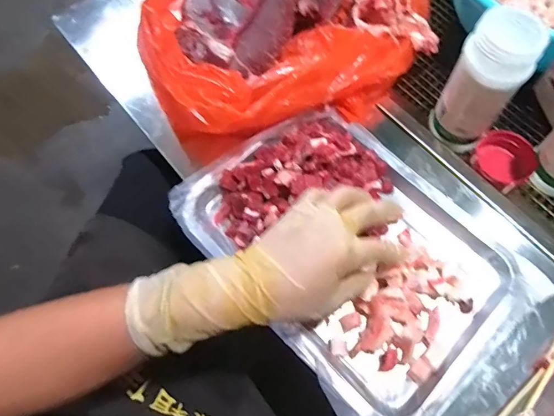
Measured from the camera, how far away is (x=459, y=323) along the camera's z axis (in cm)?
37.9

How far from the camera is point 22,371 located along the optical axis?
290 mm

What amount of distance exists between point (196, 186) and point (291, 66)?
159 millimetres

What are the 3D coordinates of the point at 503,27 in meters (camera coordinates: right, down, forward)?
(0.195, -0.156, 0.329)

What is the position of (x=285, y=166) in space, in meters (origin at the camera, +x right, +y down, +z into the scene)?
(0.009, -0.041, 0.399)

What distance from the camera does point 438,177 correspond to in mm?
440

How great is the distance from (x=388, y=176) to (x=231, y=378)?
13.38 inches

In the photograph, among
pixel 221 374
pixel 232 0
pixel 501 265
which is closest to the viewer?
pixel 501 265

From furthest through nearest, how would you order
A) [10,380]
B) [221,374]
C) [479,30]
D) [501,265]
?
1. [221,374]
2. [501,265]
3. [479,30]
4. [10,380]

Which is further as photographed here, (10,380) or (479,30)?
(479,30)

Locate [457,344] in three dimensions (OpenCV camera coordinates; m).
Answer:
(0.166, 0.125, 0.368)

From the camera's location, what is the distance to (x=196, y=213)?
0.430 meters

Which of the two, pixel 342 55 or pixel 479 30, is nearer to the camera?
pixel 479 30

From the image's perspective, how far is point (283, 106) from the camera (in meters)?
0.419

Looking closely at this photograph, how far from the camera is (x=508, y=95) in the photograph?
1.206ft

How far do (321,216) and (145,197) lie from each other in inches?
11.31

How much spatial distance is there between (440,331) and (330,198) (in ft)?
0.566

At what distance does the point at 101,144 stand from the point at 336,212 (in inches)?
41.19

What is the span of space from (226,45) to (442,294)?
12.66 inches

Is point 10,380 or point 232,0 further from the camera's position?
point 232,0

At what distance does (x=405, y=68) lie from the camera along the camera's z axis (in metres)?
0.449

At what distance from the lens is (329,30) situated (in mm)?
433

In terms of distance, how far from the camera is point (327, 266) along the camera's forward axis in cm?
29.6
